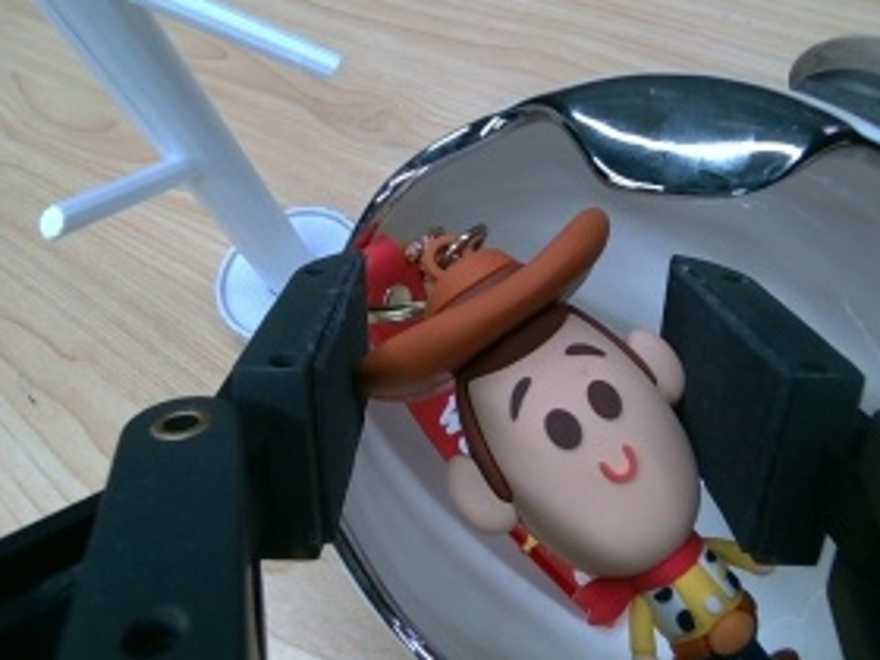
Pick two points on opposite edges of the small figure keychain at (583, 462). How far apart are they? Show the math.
True span ≈ 3.1 cm
Edges: (465, 520), (674, 418)
Span in the image = √((674 - 465)² + (520 - 418)²) = 233 px
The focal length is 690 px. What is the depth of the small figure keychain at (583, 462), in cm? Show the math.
Depth = focal length × true span / span in the image = 690 × 3.1 / 233 = 9.2 cm
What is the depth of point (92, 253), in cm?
29.4
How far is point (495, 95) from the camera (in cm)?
29.2
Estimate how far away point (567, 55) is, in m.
0.295
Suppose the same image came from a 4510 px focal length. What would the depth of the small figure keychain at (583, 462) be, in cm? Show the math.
Depth = focal length × true span / span in the image = 4510 × 3.1 / 233 = 60.0 cm
